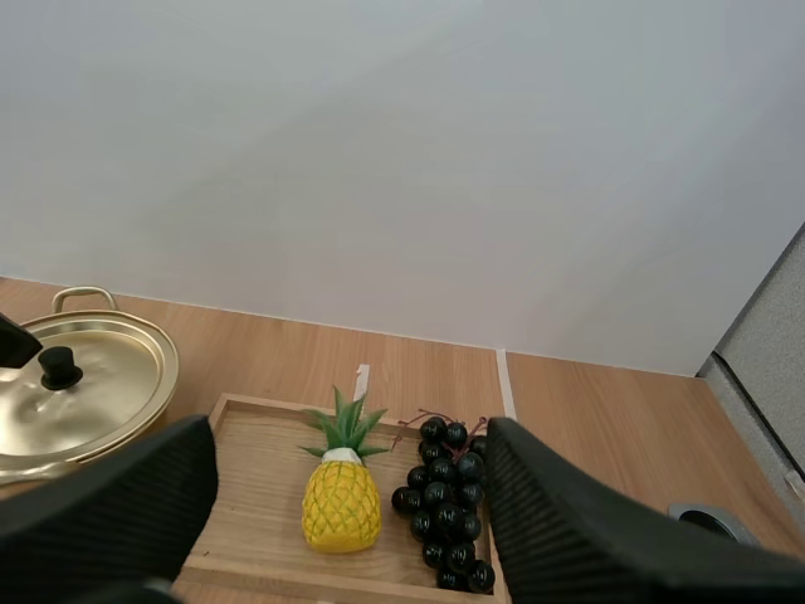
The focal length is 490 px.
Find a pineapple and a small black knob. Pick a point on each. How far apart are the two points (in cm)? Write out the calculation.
Pineapple: at (342, 502), depth ≈ 34.9 cm
Small black knob: at (63, 374), depth ≈ 37.3 cm
Difference across the image ≈ 23.7 cm
Depth difference = 37.3 − 34.9 = 2.4 cm
Distance = √(difference across the image² + depth difference²) = √(23.7² + 2.4²) = 23.8 cm
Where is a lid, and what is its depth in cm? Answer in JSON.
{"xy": [66, 412], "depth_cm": 36.2}
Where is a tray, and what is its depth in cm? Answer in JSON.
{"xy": [253, 548], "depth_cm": 36.9}
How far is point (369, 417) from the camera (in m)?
0.42
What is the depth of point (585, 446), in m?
0.51
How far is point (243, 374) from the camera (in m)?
0.52
